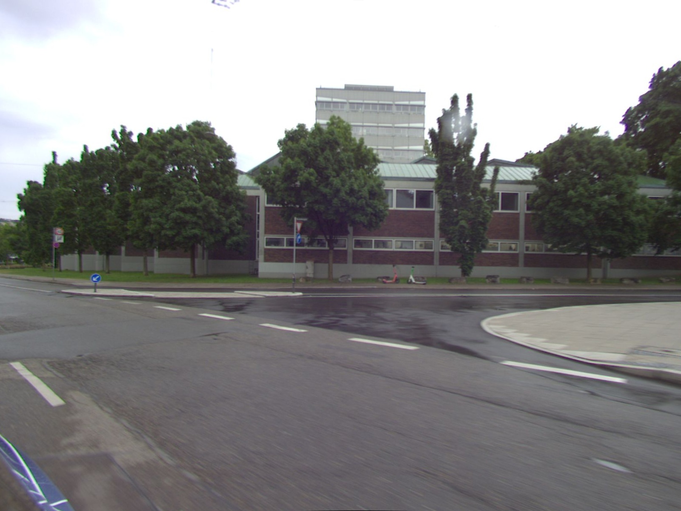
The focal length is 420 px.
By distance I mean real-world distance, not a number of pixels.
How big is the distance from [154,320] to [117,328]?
1910 mm

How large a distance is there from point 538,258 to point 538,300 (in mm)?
16103

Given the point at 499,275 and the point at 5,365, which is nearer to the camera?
the point at 5,365

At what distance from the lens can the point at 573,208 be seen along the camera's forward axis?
27.5m

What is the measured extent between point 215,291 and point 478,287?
57.4 ft

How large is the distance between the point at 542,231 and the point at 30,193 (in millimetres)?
65951

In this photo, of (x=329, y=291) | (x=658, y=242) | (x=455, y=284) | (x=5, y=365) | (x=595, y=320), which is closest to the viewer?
(x=5, y=365)

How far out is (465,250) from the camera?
2831 cm

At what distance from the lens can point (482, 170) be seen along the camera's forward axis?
2865cm

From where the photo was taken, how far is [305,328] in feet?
38.8

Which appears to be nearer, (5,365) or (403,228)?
(5,365)

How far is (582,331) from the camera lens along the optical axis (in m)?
10.5

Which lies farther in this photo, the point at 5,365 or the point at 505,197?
the point at 505,197

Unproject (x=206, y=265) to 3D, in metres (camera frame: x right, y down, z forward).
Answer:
(-12.64, 0.92, 40.94)

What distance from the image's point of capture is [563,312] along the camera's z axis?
15358 mm

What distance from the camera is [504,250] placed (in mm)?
39449

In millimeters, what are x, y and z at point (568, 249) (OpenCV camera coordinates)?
(15907, -408, 28809)

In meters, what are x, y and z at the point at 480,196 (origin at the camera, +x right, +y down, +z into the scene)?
(9.82, -4.05, 29.35)

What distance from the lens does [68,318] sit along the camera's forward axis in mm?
14470

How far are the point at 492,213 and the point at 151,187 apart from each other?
25300 mm

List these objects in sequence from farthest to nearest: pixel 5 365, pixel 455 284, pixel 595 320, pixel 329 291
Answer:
pixel 455 284 → pixel 329 291 → pixel 595 320 → pixel 5 365

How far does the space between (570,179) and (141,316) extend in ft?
87.8

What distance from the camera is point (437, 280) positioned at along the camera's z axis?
3437cm
